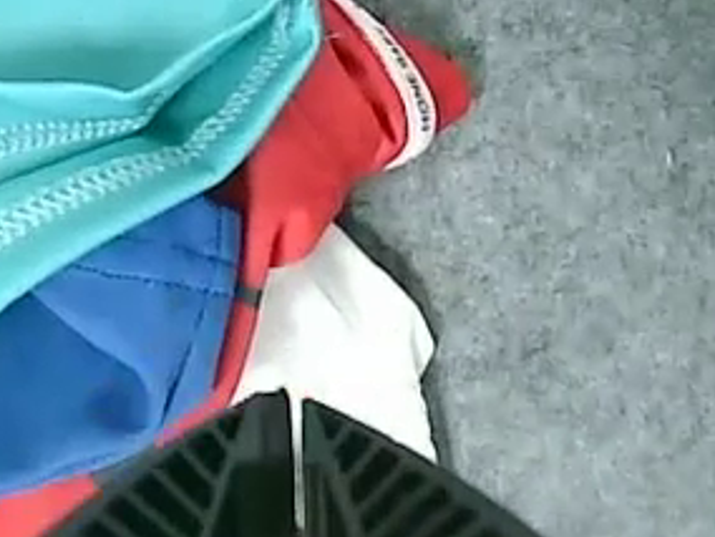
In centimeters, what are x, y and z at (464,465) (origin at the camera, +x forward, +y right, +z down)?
(28.2, 2.6, 4.8)

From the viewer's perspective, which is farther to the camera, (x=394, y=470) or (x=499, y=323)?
(x=499, y=323)

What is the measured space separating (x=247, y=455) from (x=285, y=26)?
0.114 m

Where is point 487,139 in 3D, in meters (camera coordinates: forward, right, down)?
(0.281, 0.032, -0.032)

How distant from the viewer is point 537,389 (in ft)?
0.916

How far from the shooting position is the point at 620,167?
0.275 meters

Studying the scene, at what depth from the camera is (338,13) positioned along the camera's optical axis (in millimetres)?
254

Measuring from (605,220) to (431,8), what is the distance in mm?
68

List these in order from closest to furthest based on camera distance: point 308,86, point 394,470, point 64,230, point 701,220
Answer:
point 394,470
point 64,230
point 308,86
point 701,220

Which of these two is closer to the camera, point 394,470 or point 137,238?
point 394,470

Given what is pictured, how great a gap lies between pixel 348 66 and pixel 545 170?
0.200ft

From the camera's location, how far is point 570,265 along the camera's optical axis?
277 millimetres

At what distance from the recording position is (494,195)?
281 millimetres

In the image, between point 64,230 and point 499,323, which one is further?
point 499,323

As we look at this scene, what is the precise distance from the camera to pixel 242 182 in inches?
8.79

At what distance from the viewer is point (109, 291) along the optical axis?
215 millimetres

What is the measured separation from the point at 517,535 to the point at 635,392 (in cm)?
17.9

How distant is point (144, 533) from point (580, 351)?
18.6 centimetres

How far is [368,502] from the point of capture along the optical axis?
0.363 feet

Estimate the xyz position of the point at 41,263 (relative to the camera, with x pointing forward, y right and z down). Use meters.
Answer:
(0.192, -0.053, -0.001)

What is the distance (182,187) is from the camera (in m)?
0.203

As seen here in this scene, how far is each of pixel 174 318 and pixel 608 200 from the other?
11.8 centimetres

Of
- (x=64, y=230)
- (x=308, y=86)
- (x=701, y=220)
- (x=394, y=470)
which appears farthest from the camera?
(x=701, y=220)
